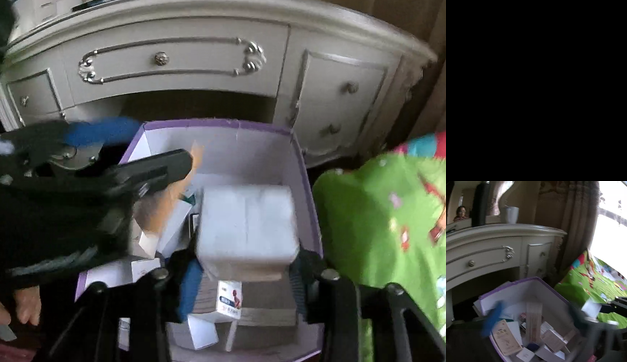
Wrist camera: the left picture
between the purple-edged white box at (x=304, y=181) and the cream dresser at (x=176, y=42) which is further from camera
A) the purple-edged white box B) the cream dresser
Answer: B
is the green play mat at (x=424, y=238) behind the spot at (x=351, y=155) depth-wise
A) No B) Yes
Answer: A
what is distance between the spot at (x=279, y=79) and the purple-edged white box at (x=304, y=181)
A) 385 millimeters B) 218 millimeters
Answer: B
